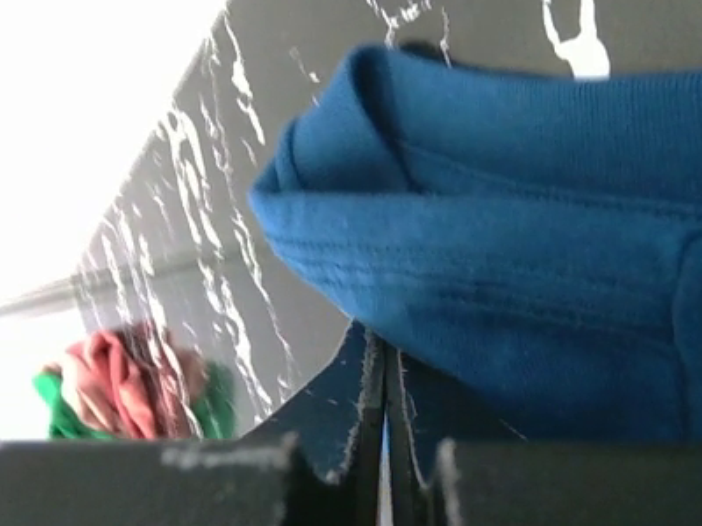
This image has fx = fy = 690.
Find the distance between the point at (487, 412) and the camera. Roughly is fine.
91 mm

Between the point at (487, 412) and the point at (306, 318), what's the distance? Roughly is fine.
132 mm

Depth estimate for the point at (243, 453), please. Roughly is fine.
35 mm

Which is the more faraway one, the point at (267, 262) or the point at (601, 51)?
The point at (267, 262)

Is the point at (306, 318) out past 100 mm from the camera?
Yes

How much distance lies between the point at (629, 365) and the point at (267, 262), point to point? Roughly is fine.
156 mm

